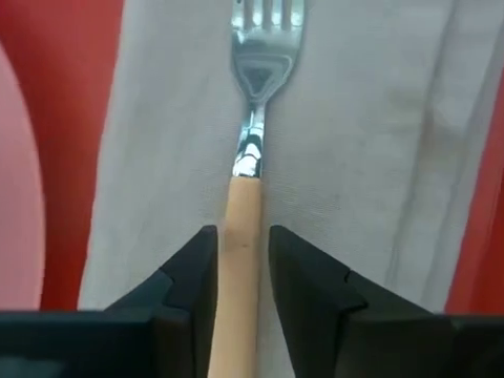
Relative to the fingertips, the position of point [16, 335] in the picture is lower.
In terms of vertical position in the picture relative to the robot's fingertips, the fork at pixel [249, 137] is further up.
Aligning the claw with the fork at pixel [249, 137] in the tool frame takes 0.0 cm right and 3.3 cm up.
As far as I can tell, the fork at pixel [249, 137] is 10.7 cm from the camera.
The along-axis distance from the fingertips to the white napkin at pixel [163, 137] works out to 1.9 cm.
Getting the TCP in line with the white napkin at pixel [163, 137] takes 2.8 cm left and 3.1 cm up.
